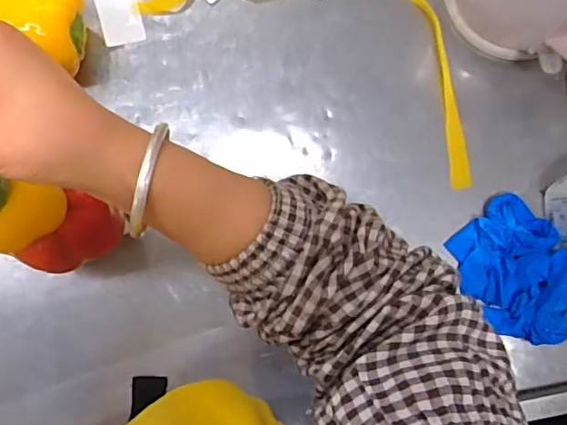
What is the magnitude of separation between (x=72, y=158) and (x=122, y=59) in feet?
1.039

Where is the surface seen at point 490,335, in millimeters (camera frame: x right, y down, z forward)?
(115, 68, 307)

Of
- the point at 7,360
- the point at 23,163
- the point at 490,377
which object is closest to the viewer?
the point at 23,163

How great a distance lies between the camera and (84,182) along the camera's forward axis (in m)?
0.263

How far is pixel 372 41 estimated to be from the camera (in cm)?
55.0

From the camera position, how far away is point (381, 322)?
295 mm

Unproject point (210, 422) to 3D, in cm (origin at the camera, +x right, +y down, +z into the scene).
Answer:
(-4.1, 11.7, 30.3)

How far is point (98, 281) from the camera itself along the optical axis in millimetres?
519

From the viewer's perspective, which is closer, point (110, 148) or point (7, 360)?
point (110, 148)

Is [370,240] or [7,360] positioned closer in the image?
[370,240]

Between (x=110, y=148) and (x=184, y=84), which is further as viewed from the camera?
(x=184, y=84)

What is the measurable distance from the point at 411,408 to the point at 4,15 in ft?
1.452

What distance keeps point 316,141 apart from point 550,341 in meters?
0.292

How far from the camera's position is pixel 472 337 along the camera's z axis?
0.305 m

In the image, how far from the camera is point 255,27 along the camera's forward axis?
55.0 cm

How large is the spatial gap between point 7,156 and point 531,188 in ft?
1.594

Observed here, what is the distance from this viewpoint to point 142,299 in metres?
0.527

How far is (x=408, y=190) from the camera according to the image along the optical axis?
0.546 m

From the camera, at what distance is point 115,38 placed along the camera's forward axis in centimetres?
53.9

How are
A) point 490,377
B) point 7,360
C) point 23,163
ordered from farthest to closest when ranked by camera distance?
point 7,360 > point 490,377 > point 23,163

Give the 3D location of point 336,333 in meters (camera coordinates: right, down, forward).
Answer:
(0.029, 0.067, 0.304)

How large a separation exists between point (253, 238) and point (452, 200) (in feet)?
1.035

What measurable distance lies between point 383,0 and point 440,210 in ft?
0.723
